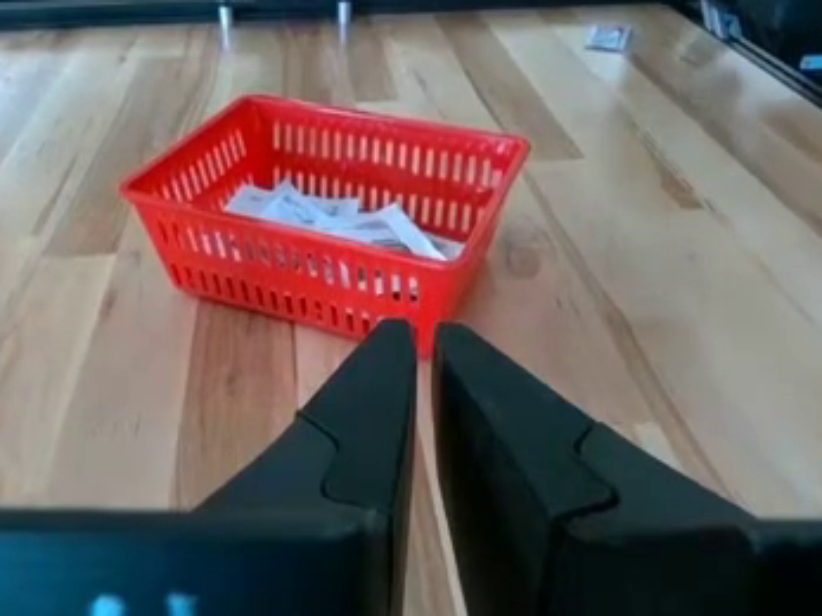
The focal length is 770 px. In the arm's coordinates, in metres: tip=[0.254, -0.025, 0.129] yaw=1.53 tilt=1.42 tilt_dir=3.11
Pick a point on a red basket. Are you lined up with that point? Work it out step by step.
Red basket: at (306, 278)
Going straight down, the gripper lands: below the image
Error right in the image ≈ -0.036 m
Error up in the image ≈ 0.172 m
Image right, in the arm's axes = (cos(yaw), sin(yaw)) = (cos(1.53), sin(1.53)) = (0.041, 0.999)
Image up, in the arm's axes = (-sin(yaw), cos(yaw)) = (-0.999, 0.041)
Move = error right × image right + error up × image up = -0.036 × (0.041, 0.999) + 0.172 × (-0.999, 0.041) = (-0.173, -0.029) m
New position = tip + move = (0.254, -0.025) + (-0.173, -0.029) = (0.081, -0.054) m
Distance to move = √((-0.173)² + (-0.029)²) = 0.175 m
Lined up (within 0.02 m)? 0.175 ≥ 0.02, so no
